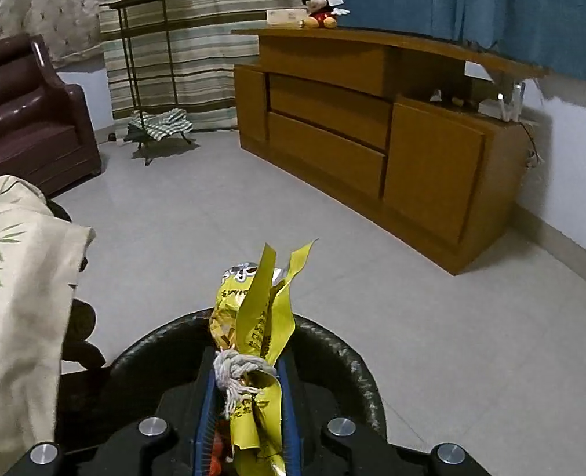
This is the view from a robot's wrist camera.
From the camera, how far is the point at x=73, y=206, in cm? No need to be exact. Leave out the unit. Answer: 150
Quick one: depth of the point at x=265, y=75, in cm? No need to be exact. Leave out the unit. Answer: 149
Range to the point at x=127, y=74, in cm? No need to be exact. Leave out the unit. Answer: 185
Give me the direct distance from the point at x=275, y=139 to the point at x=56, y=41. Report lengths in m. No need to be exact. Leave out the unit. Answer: 1.65
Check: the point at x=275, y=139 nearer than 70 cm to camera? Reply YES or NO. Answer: NO.
